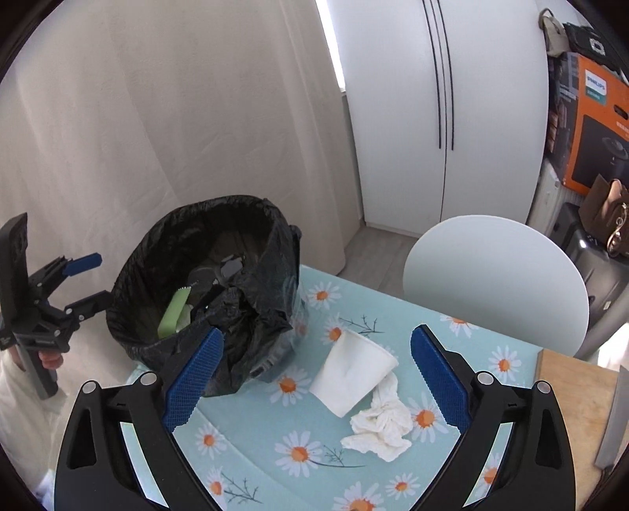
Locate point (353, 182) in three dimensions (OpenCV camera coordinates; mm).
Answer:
(228, -456, 1336)

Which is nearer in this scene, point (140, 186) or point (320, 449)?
point (320, 449)

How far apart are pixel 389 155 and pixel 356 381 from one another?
1.19 m

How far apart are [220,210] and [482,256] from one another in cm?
42.8

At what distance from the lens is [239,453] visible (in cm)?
23.1

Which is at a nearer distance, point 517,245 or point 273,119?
point 517,245

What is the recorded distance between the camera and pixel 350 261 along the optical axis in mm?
1429

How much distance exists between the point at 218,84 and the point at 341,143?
73.9cm

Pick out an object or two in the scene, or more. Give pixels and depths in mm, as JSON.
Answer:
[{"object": "white paper cup", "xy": [355, 372], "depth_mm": 242}, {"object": "crumpled tissue", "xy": [381, 426], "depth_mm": 207}]

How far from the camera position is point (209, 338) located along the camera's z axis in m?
0.09

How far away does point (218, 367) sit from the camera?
6.91 inches

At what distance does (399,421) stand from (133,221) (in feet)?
2.04

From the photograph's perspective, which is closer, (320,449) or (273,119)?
(320,449)

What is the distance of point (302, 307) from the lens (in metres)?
0.29

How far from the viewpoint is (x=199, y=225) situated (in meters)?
0.34

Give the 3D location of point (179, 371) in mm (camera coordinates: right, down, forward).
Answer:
(-47, 39, 69)

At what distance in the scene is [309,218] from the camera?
3.435 ft

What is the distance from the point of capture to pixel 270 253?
20.6cm
